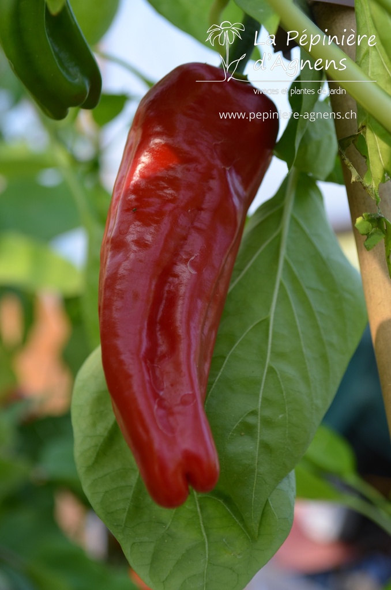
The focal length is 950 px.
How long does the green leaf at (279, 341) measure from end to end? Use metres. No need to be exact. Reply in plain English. That's around 0.12 metres.
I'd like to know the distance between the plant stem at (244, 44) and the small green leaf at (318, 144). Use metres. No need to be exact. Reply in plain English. They're about 0.05 metres apart.
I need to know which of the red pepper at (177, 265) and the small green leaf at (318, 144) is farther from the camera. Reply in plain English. I'd go with the small green leaf.
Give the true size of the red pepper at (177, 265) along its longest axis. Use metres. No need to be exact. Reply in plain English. around 0.14 metres
